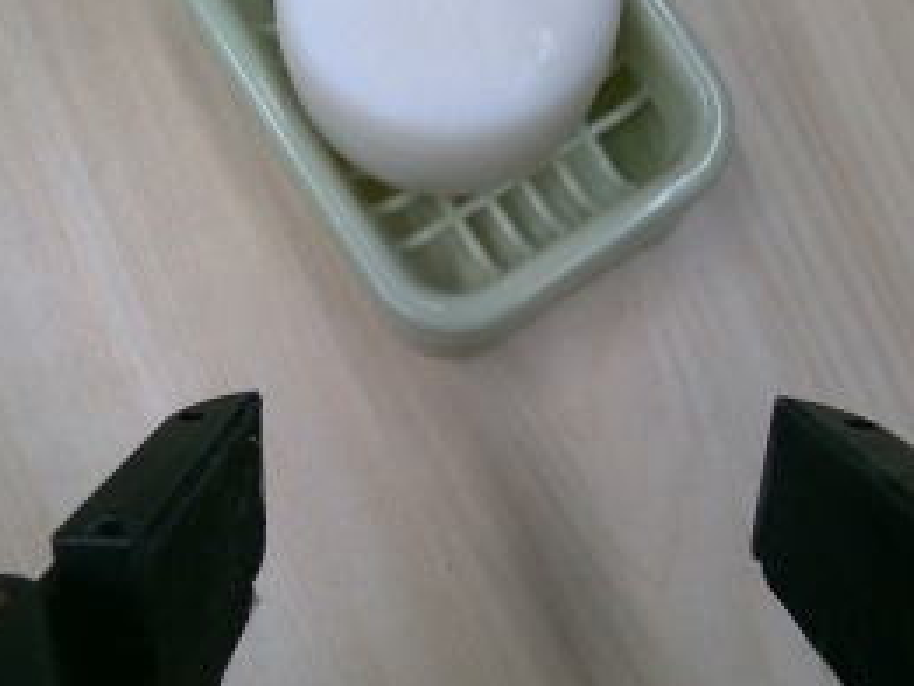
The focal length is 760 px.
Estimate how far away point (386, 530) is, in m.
0.184
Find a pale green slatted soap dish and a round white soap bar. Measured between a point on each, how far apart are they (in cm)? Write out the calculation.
Pale green slatted soap dish: pixel (467, 264), depth: about 17.3 cm
Round white soap bar: pixel (446, 57), depth: about 13.4 cm
Offset across the image: about 3.1 cm
Depth offset = 17.3 - 13.4 = 3.9 cm
Straight-line distance = sqrt(offset across the image^2 + depth offset^2) = sqrt(3.1^2 + 3.9^2) = 5.0 cm
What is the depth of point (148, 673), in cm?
6.7
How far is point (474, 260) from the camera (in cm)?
17.2
